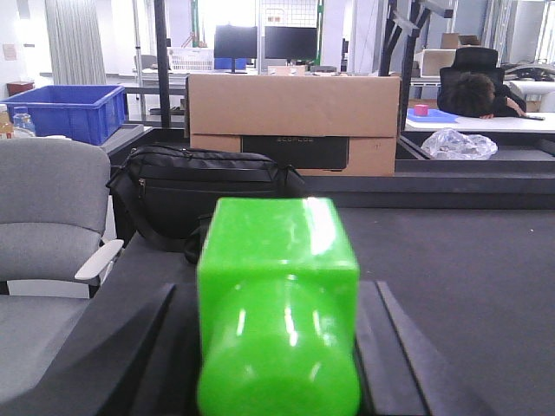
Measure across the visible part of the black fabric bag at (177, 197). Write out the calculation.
Actual size ~ 25.9 cm
Edge pixels: (133, 224), (252, 153)
Apparent size = sqrt((252 - 133)**2 + (224 - 153)**2) = 139 px
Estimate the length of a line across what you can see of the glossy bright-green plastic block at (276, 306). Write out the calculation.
Actual size ~ 3.0 cm
Edge pixels: (199, 306), (355, 306)
Apparent size = 355 - 199 = 156 px
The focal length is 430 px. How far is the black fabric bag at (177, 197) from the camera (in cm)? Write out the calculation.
Depth = focal length * actual size / apparent size = 430 * 25.9 / 139 = 80.1 cm
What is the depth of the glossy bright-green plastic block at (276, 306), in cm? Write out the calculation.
Depth = focal length * actual size / apparent size = 430 * 3.0 / 156 = 8.3 cm
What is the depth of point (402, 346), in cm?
8.6
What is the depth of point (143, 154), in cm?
78.5
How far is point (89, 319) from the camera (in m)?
0.581
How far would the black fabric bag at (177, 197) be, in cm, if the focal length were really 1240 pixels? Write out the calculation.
Depth = focal length * actual size / apparent size = 1240 * 25.9 / 139 = 231.1 cm
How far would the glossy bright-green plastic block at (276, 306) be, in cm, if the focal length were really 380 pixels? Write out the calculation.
Depth = focal length * actual size / apparent size = 380 * 3.0 / 156 = 7.3 cm
